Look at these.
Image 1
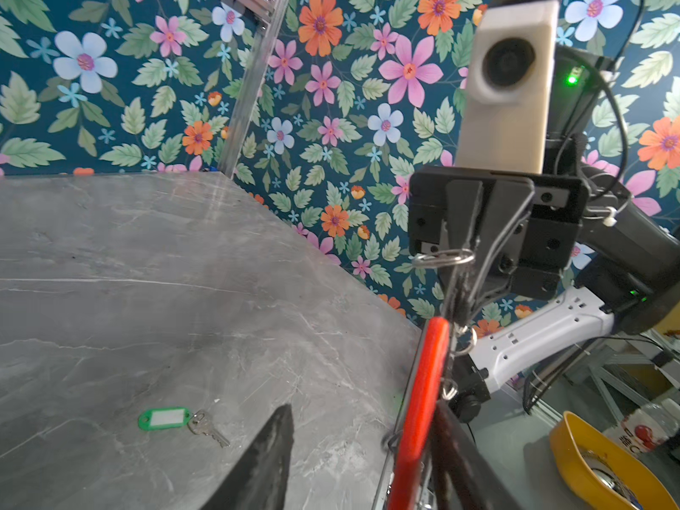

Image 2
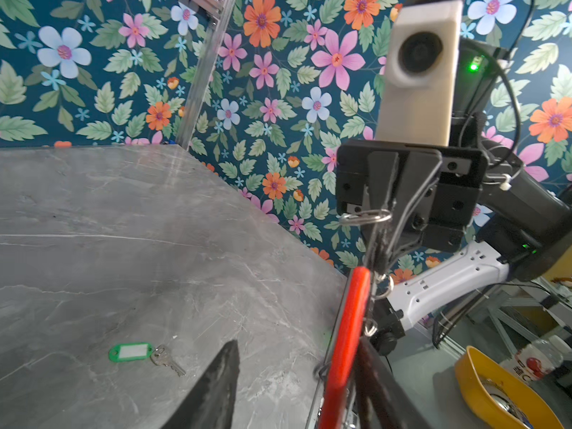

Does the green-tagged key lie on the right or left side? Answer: left
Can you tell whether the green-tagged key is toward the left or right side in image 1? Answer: left
